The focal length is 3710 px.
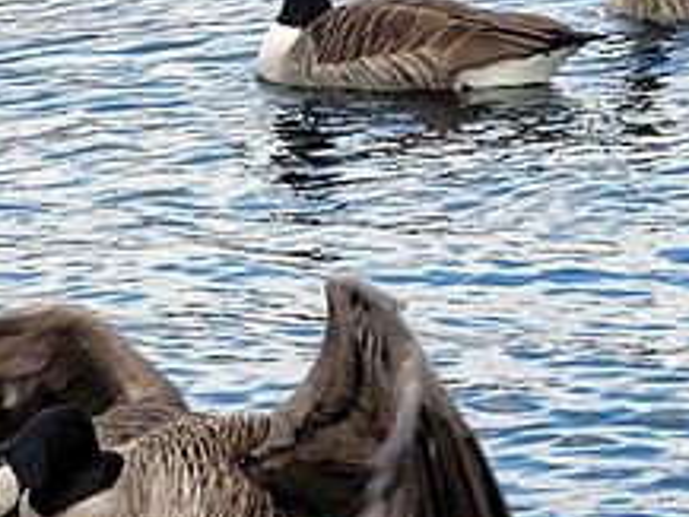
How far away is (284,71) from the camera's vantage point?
20946 mm

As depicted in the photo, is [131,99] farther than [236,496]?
Yes

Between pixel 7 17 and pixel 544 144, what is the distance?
4.51 metres

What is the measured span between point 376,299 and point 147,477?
890mm

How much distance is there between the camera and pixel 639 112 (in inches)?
765

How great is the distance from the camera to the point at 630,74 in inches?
814

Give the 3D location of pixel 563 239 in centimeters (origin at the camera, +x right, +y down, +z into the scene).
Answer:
(97, -8, 1639)

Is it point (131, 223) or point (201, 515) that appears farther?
point (131, 223)

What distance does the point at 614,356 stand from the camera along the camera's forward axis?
14367 millimetres

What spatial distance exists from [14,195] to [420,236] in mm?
2237

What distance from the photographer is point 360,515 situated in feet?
23.7

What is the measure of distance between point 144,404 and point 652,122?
11.1 metres

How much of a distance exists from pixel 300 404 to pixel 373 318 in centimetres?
58

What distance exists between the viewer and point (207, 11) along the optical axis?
2293 centimetres

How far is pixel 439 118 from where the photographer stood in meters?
20.1

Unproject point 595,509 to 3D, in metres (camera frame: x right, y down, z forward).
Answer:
(0.85, 0.85, 12.55)

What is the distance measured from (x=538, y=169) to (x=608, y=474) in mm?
5316

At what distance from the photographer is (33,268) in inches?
642

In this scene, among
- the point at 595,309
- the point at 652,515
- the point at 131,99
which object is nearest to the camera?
the point at 652,515

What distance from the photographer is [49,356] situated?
8.24 meters

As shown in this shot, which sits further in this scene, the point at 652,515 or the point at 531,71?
the point at 531,71

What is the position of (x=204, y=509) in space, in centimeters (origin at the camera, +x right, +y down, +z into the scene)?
(-29, 52, 772)

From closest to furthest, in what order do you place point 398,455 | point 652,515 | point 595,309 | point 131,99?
point 398,455
point 652,515
point 595,309
point 131,99
